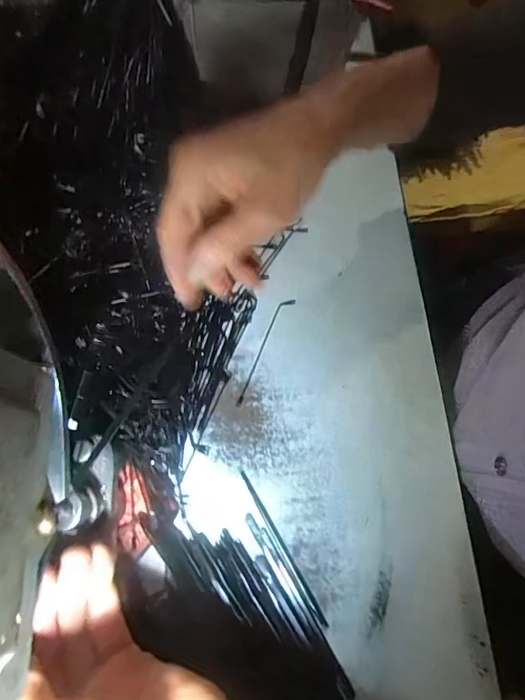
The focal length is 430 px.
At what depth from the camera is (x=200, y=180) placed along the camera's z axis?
0.215m

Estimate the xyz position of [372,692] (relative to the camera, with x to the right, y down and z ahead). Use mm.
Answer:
(62, 193, 241)

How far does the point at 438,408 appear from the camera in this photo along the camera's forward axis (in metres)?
0.290

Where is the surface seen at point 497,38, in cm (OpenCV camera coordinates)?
(14.4, -19.1, 26.2)

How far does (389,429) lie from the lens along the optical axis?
28.7 centimetres

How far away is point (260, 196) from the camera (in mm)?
219

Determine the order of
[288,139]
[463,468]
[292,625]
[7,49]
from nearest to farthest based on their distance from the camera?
[288,139]
[292,625]
[463,468]
[7,49]

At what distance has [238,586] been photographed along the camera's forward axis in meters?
0.251

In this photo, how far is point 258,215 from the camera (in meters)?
0.222

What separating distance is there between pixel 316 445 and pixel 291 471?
0.024 metres

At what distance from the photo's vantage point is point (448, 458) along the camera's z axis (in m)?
0.280

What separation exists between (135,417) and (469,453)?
0.217m

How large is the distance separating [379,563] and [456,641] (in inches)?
2.29

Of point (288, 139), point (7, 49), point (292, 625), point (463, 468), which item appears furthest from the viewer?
point (7, 49)

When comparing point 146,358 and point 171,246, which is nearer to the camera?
point 171,246

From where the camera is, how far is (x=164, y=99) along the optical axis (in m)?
0.375

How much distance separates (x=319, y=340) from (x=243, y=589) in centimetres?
16.6

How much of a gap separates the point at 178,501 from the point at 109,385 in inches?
3.43

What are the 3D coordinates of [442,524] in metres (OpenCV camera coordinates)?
(0.112, 0.109, 0.267)

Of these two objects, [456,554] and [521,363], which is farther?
[456,554]

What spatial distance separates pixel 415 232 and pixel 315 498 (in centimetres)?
45.2

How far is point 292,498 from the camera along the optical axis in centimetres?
27.4

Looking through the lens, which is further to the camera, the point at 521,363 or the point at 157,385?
the point at 157,385
